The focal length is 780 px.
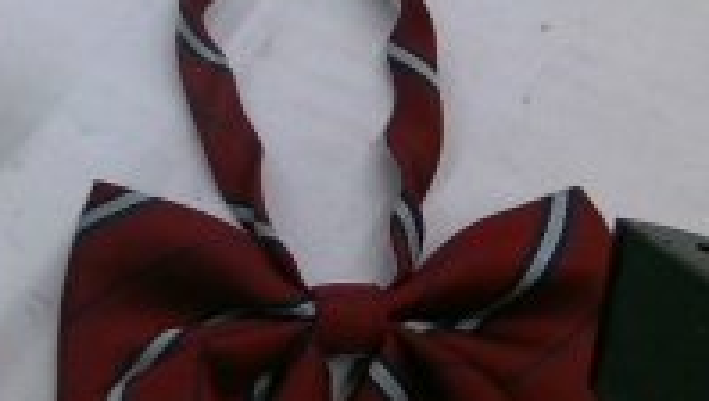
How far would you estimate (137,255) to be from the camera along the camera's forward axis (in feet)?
0.563

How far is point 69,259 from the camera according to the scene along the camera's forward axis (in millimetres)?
173

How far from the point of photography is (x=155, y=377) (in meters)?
0.156

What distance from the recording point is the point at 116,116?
8.07 inches

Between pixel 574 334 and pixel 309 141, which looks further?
pixel 309 141

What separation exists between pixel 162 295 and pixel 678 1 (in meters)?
0.174

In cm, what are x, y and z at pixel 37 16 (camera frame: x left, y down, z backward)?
(9.4, -5.5, -21.9)

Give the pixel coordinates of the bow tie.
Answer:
[349,395]

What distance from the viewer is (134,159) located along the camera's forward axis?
19.9 cm

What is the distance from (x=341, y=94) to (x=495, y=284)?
0.070 m

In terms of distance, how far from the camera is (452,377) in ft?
0.549

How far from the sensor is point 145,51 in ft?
0.711

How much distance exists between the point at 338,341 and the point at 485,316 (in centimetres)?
3.4

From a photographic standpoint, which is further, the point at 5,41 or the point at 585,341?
the point at 5,41

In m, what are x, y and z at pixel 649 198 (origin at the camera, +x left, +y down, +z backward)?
(-0.072, 0.000, -0.211)

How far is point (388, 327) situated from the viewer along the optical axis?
0.169m

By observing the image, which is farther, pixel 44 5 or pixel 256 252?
pixel 44 5
